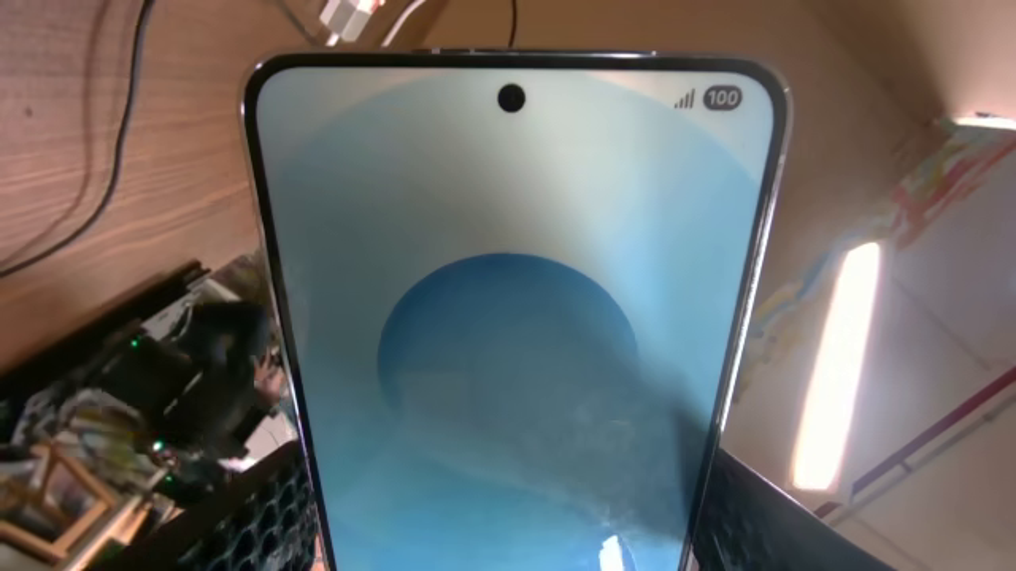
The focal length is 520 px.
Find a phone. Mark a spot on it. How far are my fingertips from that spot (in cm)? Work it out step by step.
Where the fingertips would meet: pixel (504, 469), depth ~ 9.5 cm
Phone: pixel (516, 197), depth ~ 7.2 cm
Ahead = object depth - fingertip depth = 7.2 - 9.5 = -2.3 cm
Right of the fingertips ~ 0.2 cm
Down from the fingertips ~ -4.6 cm
Total distance = sqrt(ahead**2 + right**2 + down**2) = sqrt((-2.3)**2 + 0.2**2 + (-4.6)**2) = 5.1 cm
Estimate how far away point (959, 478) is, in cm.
267.8
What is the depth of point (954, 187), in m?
2.828
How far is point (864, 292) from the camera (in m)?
2.789
